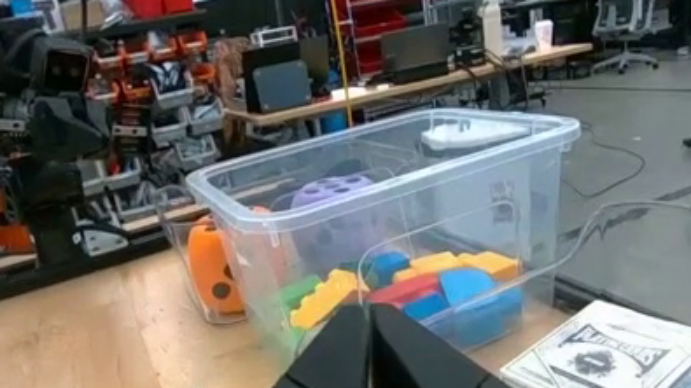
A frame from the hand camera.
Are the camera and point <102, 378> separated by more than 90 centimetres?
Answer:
no
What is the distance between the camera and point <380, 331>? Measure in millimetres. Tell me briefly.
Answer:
Looking through the camera, point <380, 331> is about 90 millimetres away.
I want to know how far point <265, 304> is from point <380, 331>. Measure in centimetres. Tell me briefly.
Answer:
Measured in 3D, the distance from point <265, 304> to point <380, 331> is 30.3 centimetres.
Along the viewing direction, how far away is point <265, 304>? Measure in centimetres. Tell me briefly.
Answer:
The distance between the lens and point <265, 304> is 38.1 centimetres.
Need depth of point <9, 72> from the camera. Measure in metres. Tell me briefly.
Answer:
Point <9, 72> appears at a camera distance of 0.561 metres.
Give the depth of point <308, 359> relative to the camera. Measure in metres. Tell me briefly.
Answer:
The distance from the camera to point <308, 359> is 0.078 metres.
